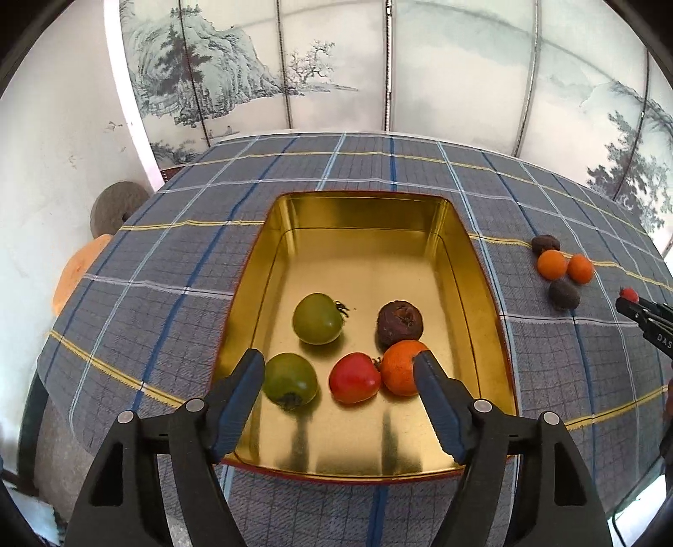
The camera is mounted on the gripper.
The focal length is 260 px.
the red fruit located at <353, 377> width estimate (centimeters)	3.2
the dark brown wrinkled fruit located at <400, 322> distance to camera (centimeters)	17.9
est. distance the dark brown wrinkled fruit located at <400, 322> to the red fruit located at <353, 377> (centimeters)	5.4
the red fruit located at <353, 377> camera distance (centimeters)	15.0
